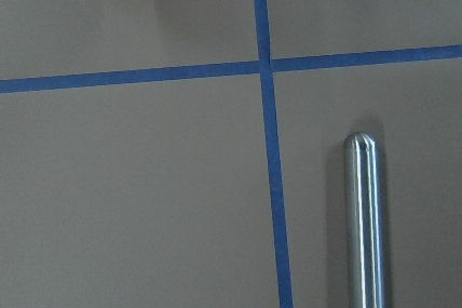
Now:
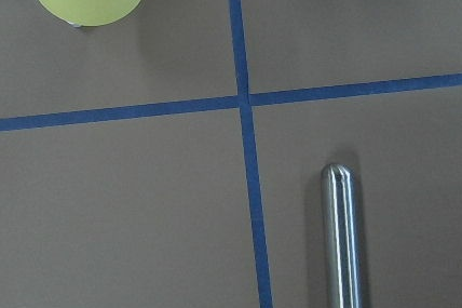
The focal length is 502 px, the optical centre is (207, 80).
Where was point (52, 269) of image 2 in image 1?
[62, 236]
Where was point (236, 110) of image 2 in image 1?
[257, 76]
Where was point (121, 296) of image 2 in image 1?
[134, 265]
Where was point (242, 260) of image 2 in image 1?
[260, 231]
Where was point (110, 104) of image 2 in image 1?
[125, 66]
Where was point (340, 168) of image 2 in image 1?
[365, 137]
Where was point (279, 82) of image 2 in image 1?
[302, 48]
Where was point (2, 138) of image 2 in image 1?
[12, 100]
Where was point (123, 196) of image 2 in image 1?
[137, 162]
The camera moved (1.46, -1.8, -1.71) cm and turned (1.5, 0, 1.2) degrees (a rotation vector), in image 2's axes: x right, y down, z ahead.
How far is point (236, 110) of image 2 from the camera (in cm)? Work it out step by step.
Same point in image 1: (257, 76)
Lens distortion: small
Corrected for the turn = (257, 76) rotated by (-1.5, 0, -1.2) degrees = (257, 88)
Shift in y = 88 - 110 = -22 px
Pixels from centre = 88 - 80 = 8 px
Depth = (focal length * move down - pixels from centre * move ahead) / shift = (502 * (-1.8) - 8 * (-1.71)) / (-22) = (-903.6 - (-13.68)) / (-22) = -889.92 / (-22) = 40.5 cm
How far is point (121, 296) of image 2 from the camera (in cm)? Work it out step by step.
Same point in image 1: (134, 265)
Lens distortion: small
Corrected for the turn = (134, 265) rotated by (-1.5, 0, -1.2) degrees = (137, 282)
Shift in x = 137 - 121 = 16 px
Pixels from centre = 137 - 207 = -70 px
Depth = (focal length * move right - pixels from centre * move ahead) / shift = (502 * 1.46 - (-70) * (-1.71)) / 16 = (732.92 - 119.7) / 16 = 613.22 / 16 = 38.3 cm
